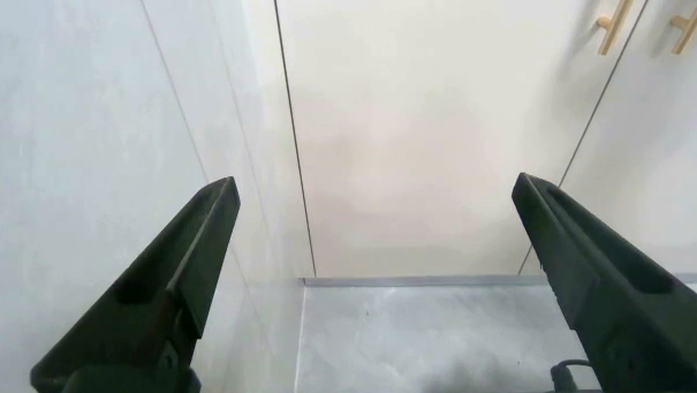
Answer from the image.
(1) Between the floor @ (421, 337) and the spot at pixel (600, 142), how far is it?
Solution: 46.5 centimeters
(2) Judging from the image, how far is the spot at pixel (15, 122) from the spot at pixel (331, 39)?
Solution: 33.2 centimeters
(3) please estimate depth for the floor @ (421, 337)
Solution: 73.5 centimeters
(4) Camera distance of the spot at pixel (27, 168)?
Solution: 13.9 centimeters
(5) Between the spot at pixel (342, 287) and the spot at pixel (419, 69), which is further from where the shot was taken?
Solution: the spot at pixel (342, 287)
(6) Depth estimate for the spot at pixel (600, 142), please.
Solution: 50.0 centimeters
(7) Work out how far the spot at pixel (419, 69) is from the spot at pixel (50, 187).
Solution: 37.8 centimeters
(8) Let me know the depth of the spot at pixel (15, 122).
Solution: 13.5 centimeters
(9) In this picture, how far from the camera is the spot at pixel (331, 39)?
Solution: 41.5 centimeters
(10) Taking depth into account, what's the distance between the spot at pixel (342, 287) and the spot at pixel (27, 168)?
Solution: 71.4 centimeters
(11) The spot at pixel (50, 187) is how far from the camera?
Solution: 14.7 centimeters
